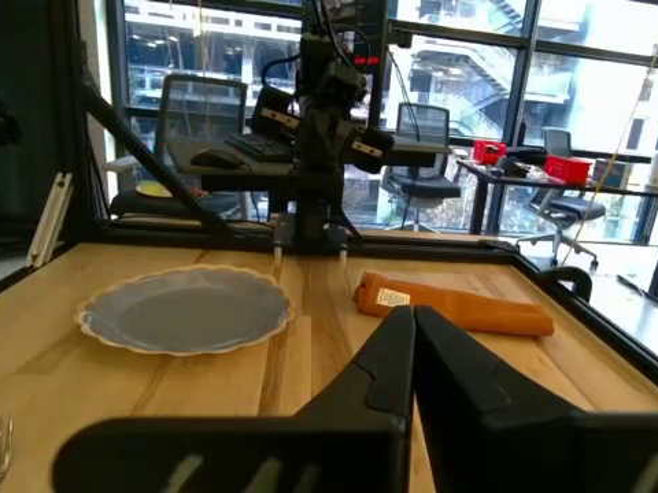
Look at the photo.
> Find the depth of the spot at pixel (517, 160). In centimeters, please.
295.5 centimeters
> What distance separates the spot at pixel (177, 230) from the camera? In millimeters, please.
803 millimeters
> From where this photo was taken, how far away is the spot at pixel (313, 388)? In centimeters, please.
42.7 centimeters
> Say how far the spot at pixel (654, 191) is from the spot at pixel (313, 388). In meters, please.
3.008 meters
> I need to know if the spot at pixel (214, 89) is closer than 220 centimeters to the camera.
no
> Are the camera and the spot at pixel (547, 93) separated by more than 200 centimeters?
yes
